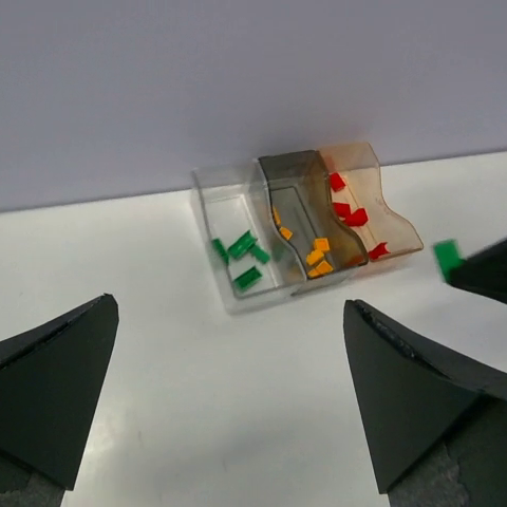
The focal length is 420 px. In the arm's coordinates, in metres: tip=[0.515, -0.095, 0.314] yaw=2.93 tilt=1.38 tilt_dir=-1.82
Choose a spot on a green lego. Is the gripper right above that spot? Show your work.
Green lego: at (448, 257)
Spot straight below the gripper: (173, 414)
Offset right in the picture ≈ 0.184 m
Offset up in the picture ≈ 0.096 m
Picture right, in the arm's axes = (cos(yaw), sin(yaw)) = (cos(2.93), sin(2.93)) = (-0.978, 0.210)
Picture up, in the arm's axes = (-sin(yaw), cos(yaw)) = (-0.210, -0.978)
Move = offset right × picture right + offset up × picture up = 0.184 × (-0.978, 0.210) + 0.096 × (-0.210, -0.978) = (-0.200, -0.055) m
Target = tip + move = (0.515, -0.095) + (-0.200, -0.055) = (0.315, -0.150) m
Length of the move = √((-0.200)² + (-0.055)²) = 0.207 m
Lined up (within 0.02 m)? 0.207 ≥ 0.02, so no
